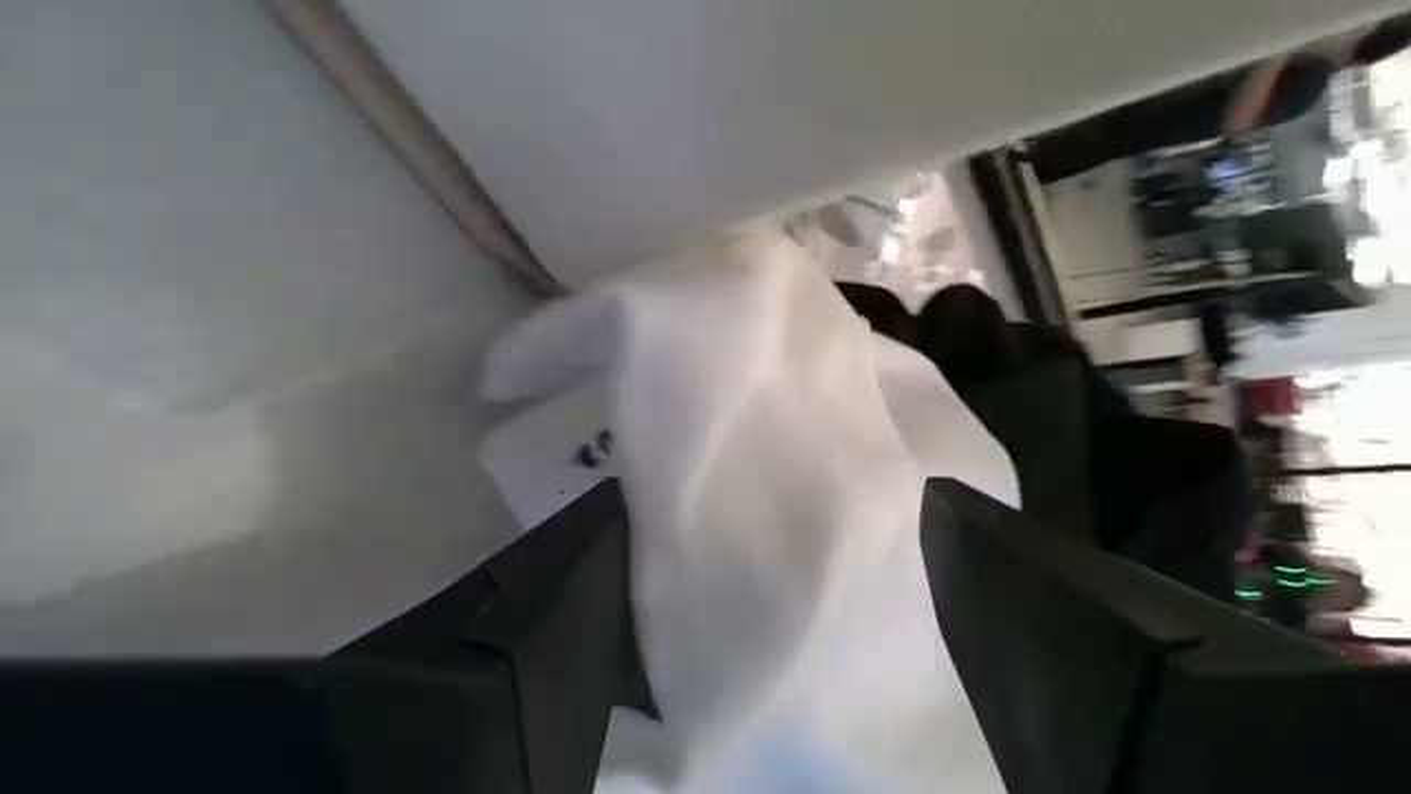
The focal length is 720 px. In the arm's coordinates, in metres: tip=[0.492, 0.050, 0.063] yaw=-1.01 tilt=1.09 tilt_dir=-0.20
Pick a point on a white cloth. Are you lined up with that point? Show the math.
White cloth: pixel (770, 508)
Where the gripper would land if it went straight down: (754, 522)
Offset right in the image: about 0.002 m
Offset up in the image: about 0.002 m
Image right, in the arm's axes = (cos(yaw), sin(yaw)) = (cos(-1.01), sin(-1.01)) = (0.532, -0.847)
Image up, in the arm's axes = (-sin(yaw), cos(yaw)) = (0.847, 0.532)
Move = offset right * image right + offset up * image up = 0.002 * (0.532, -0.847) + 0.002 * (0.847, 0.532) = (0.003, -0.001) m
New position = tip + move = (0.492, 0.050) + (0.003, -0.001) = (0.495, 0.049) m
Length of the move = sqrt(0.003^2 + (-0.001)^2) = 0.003 m
Lined up (within 0.02 m)? 0.003 < 0.02, so yes
